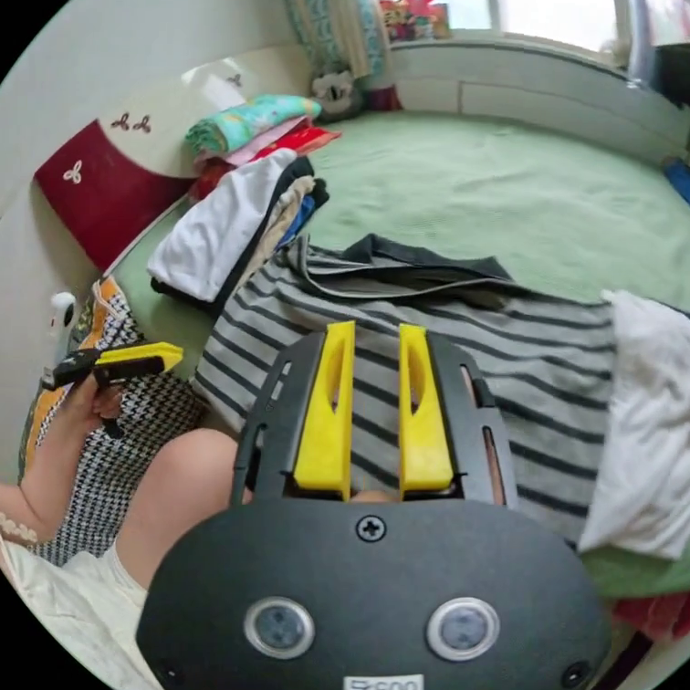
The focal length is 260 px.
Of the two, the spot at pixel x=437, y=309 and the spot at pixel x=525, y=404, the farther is the spot at pixel x=437, y=309.
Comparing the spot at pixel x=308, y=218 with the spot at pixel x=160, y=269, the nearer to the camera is the spot at pixel x=160, y=269.
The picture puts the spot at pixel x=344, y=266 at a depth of 40.6 cm.
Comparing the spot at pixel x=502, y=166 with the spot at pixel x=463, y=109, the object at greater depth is the spot at pixel x=463, y=109.
